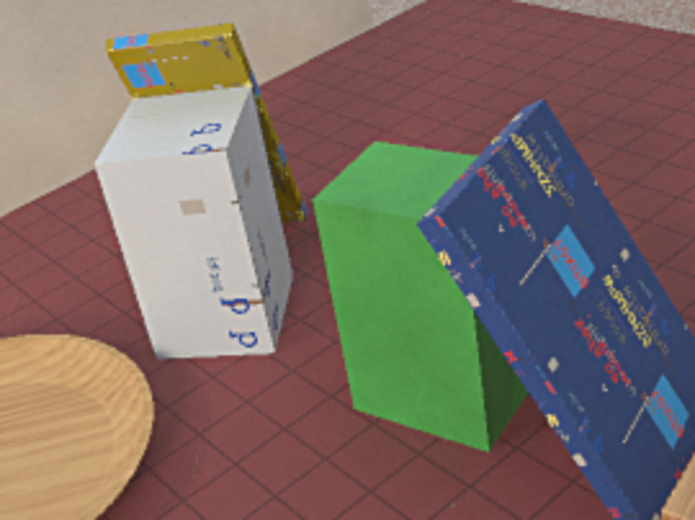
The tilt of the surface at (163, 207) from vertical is 0°.
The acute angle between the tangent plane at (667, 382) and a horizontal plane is 60°.
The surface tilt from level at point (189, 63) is 64°.
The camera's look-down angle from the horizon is 34°.
